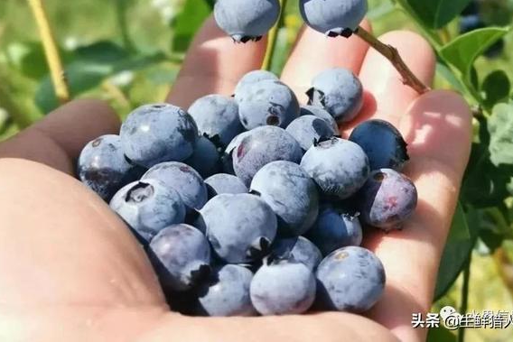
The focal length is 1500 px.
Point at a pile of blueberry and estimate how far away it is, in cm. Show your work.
Location: (256, 195)
Opposite edges: (80, 179), (414, 206)
Size in the image = √((414 - 80)² + (206 - 179)²) = 335 px
Physical size ≈ 7.6 cm
Depth = focal length × physical size / size in the image = 1500 × 7.6 / 335 = 34.0 cm
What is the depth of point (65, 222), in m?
0.32
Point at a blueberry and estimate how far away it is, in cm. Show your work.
Location: (238, 226)
Opposite edges: (201, 208), (271, 243)
Size in the image = √((271 - 201)² + (243 - 208)²) = 78 px
Physical size ≈ 1.7 cm
Depth = focal length × physical size / size in the image = 1500 × 1.7 / 78 = 32.7 cm
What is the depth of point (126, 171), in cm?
35.2
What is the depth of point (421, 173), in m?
0.36
